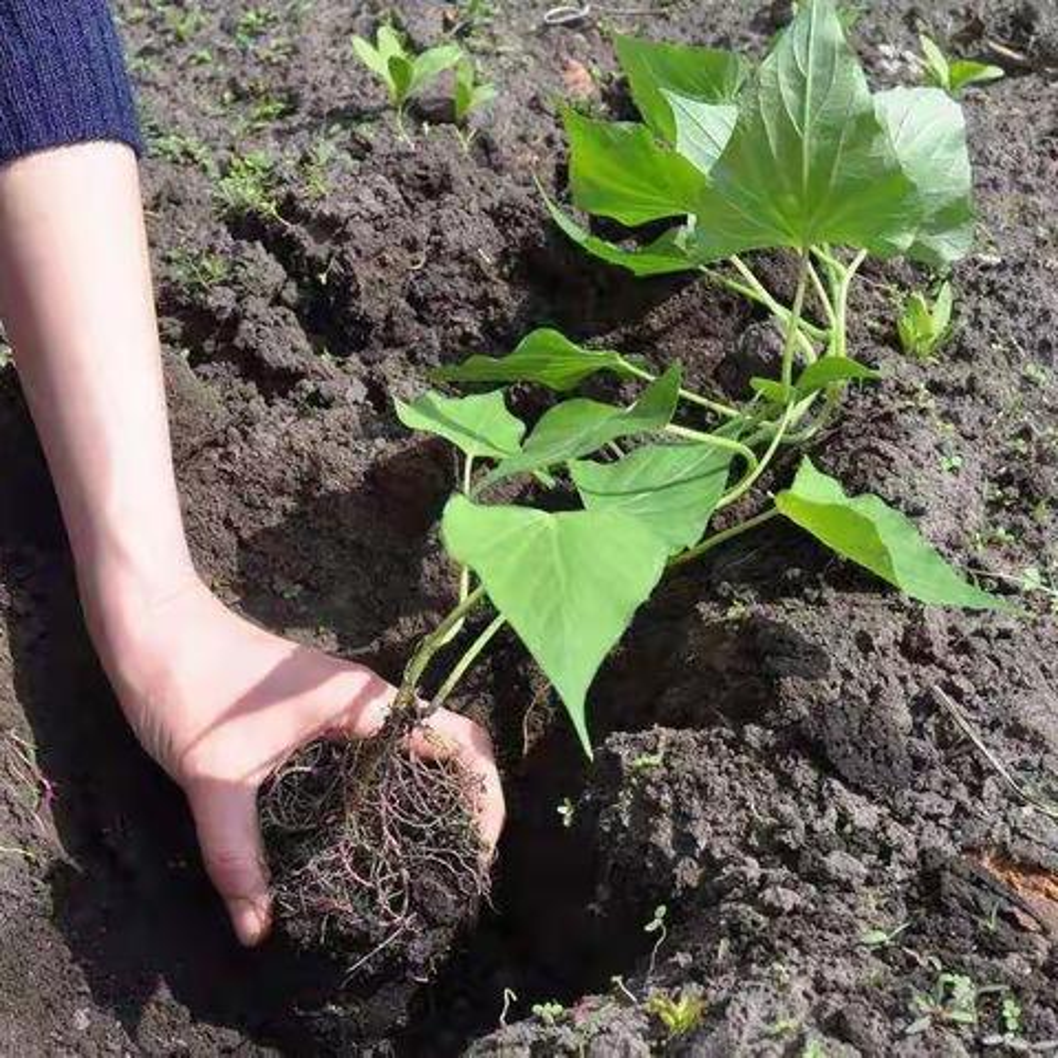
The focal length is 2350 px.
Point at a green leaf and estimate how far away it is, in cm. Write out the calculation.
Position in the image: (560, 583)
Edge pixels: (455, 497), (618, 640)
Span in pixels = √((618 - 455)² + (640 - 497)²) = 217 px
Physical span ≈ 6.9 cm
Depth = focal length · physical span / span in pixels = 2350 · 6.9 / 217 = 74.7 cm
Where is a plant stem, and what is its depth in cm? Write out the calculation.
Position in the image: (794, 320)
Edge pixels: (783, 384), (807, 252)
Span in pixels = √((807 - 783)² + (384 - 252)²) = 134 px
Physical span ≈ 5.0 cm
Depth = focal length · physical span / span in pixels = 2350 · 5.0 / 134 = 87.7 cm
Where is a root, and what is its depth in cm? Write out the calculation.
Position in the image: (373, 849)
Edge pixels: (300, 752), (446, 946)
Span in pixels = √((446 - 300)² + (946 - 752)²) = 243 px
Physical span ≈ 8.9 cm
Depth = focal length · physical span / span in pixels = 2350 · 8.9 / 243 = 86.1 cm
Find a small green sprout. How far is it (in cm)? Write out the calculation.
Position in the image: (404, 65)
Edge pixels: (358, 56), (455, 65)
Span in pixels = √((455 - 358)² + (65 - 56)²) = 97 px
Physical span ≈ 4.4 cm
Depth = focal length · physical span / span in pixels = 2350 · 4.4 / 97 = 106.6 cm
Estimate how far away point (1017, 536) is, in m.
0.909
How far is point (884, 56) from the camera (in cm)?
112.9
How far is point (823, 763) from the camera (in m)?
0.826
